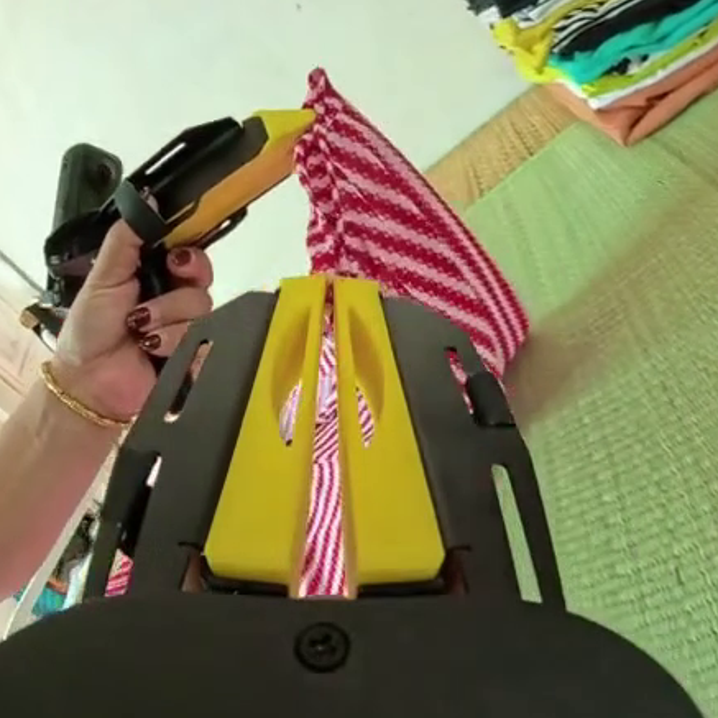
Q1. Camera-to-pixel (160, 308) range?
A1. Maybe 0.212 meters.

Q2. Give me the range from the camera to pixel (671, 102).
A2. Estimated at 0.386 meters.

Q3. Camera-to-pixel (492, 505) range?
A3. Its depth is about 0.072 meters.

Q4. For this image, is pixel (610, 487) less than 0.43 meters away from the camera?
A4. Yes

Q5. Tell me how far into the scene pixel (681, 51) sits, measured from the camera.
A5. The depth is 0.346 meters.

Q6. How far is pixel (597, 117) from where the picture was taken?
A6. Depth: 0.441 meters.

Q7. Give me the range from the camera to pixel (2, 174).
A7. 0.884 meters, roughly.

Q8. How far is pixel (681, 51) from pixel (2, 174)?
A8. Roughly 1.373 meters.

